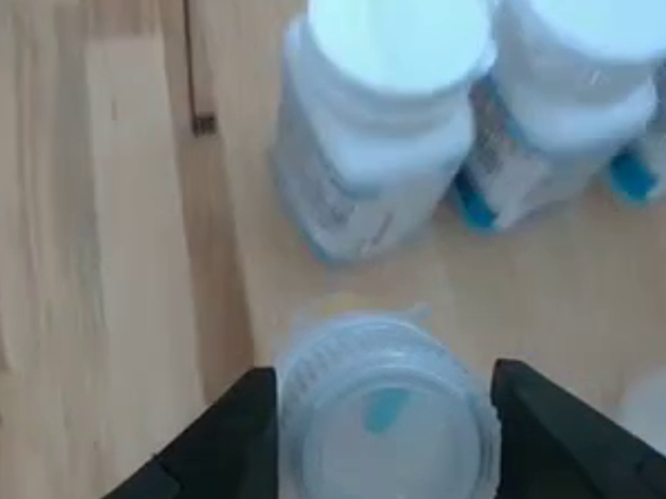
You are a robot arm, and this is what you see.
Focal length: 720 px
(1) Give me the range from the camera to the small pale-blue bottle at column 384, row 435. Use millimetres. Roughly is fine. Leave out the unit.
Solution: 98
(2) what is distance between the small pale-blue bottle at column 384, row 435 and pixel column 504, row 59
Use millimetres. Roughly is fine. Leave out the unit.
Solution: 111
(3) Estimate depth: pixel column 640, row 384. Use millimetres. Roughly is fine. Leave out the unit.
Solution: 220
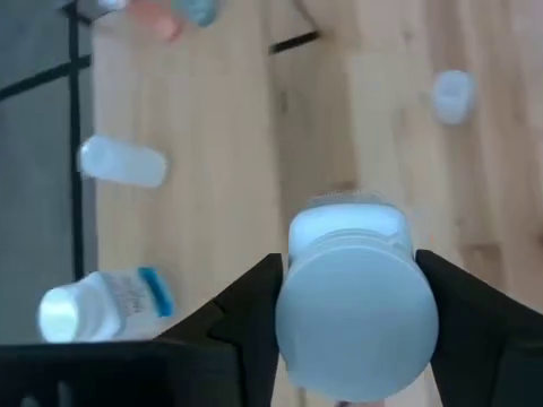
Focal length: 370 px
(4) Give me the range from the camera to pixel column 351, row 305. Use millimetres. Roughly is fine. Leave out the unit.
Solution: 80
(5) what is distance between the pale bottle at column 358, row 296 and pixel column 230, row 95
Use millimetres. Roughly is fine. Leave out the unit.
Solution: 256
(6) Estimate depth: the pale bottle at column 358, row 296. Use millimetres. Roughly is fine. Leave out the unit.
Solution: 80
